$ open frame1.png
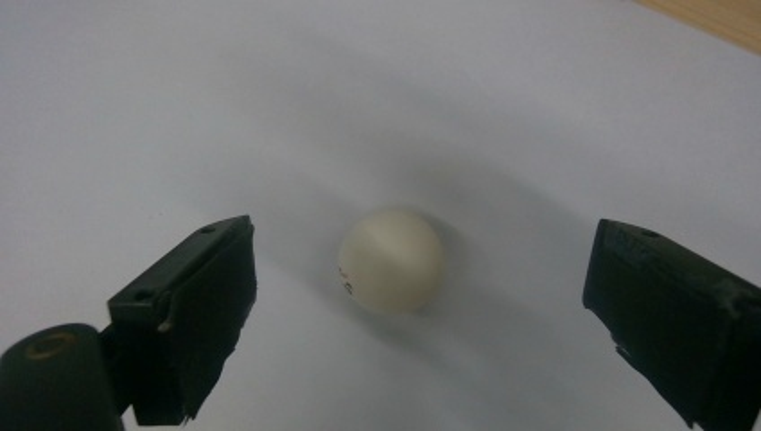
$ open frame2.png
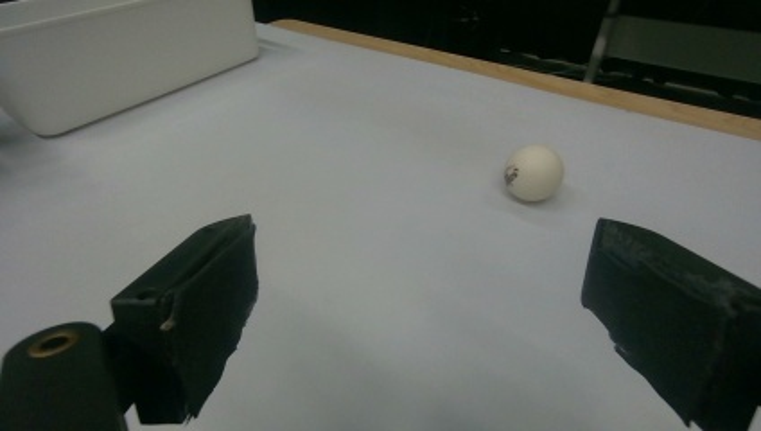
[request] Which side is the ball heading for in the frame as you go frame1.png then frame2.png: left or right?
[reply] Right.
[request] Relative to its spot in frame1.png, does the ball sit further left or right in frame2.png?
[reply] Right.
